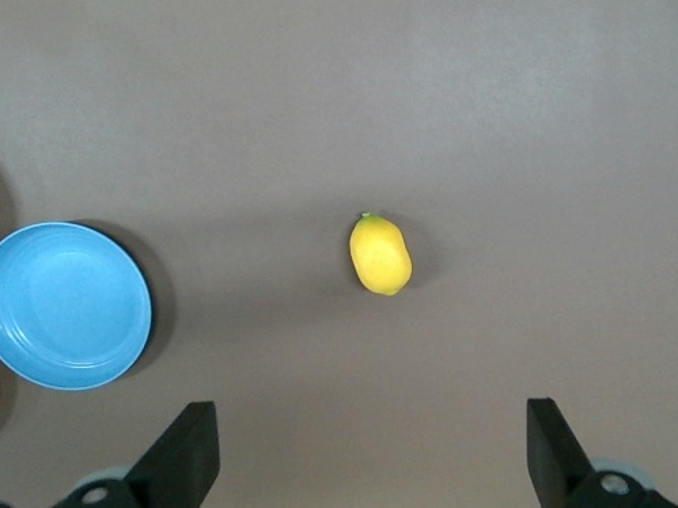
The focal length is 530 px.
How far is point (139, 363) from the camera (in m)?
0.629
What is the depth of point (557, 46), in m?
0.570
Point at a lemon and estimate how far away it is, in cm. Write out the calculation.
Pixel: (379, 253)
Opposite edges: (366, 214), (393, 294)
Size in pixels = √((393 − 366)² + (294 − 214)²) = 84 px
Actual size ≈ 9.1 cm
Distance from the camera = focal length × actual size ÷ size in pixels = 530 × 9.1 ÷ 84 = 57.4 cm
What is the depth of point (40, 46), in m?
0.575
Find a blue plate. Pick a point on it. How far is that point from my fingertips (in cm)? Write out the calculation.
Where the fingertips would meet: at (373, 406), depth ≈ 16.4 cm
Blue plate: at (61, 295), depth ≈ 61.0 cm
Ahead = object depth − fingertip depth = 61.0 − 16.4 = 44.6 cm
Right of the fingertips ≈ -39.4 cm
Down from the fingertips ≈ 3.4 cm
Total distance = √(ahead² + right² + down²) = √(44.6² + (-39.4)² + 3.4²) = 59.6 cm
